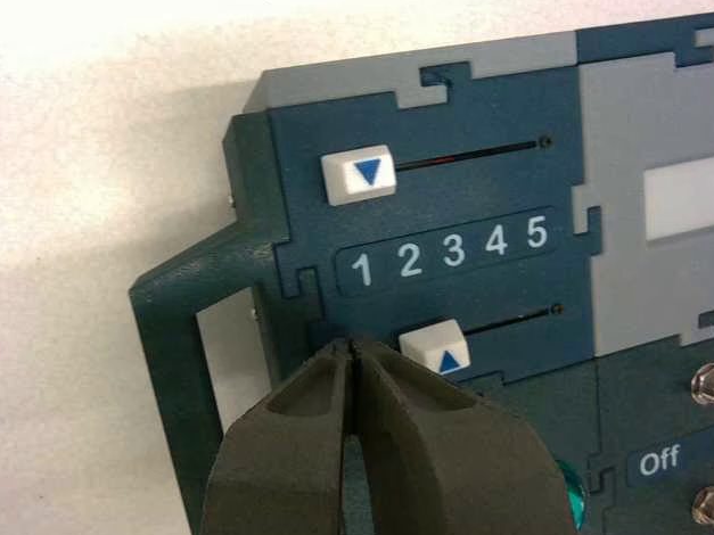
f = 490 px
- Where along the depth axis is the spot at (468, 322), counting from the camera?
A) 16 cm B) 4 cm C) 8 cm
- A
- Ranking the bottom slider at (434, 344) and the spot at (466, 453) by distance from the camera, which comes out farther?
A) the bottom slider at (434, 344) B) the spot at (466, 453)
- A
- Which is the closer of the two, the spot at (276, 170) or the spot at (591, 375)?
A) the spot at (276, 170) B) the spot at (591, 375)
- A
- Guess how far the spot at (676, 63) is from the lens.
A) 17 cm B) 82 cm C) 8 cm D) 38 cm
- A
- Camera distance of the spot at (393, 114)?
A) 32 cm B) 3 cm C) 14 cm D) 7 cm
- C
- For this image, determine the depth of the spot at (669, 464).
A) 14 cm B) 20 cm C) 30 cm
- B
